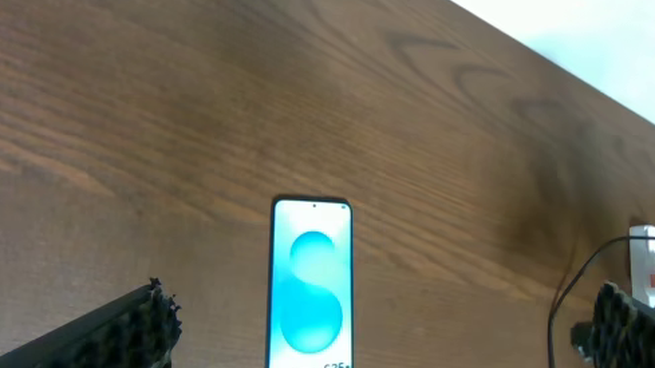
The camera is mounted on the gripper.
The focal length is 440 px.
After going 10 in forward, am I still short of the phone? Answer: No.
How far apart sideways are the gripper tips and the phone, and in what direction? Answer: 2.6 in to the left.
